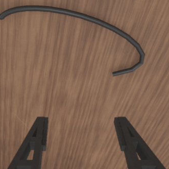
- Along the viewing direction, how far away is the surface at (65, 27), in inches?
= 10.3
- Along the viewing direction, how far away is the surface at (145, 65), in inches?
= 11.5
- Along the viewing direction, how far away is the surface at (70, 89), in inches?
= 12.1
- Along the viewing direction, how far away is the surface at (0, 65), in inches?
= 11.1
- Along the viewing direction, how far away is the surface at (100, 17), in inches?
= 10.1
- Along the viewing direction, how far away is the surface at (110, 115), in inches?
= 13.2
